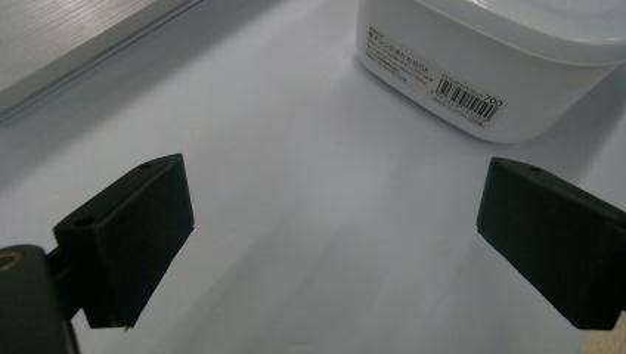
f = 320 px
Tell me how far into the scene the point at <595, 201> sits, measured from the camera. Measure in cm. 6.7 centimeters from the camera.
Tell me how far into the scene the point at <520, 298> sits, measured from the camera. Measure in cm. 11.9 centimeters from the camera.
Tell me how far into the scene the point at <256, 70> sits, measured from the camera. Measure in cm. 18.1 centimeters from the camera.
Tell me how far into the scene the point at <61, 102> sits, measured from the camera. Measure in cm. 17.2 centimeters from the camera.
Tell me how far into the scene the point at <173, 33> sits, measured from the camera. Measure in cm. 19.6 centimeters from the camera.
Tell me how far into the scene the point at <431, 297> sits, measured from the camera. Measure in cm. 12.0 centimeters from the camera.
